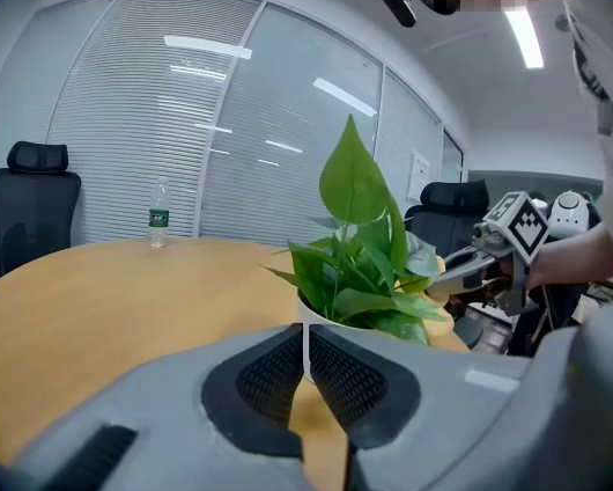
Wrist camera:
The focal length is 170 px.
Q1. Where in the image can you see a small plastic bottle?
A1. (157, 214)

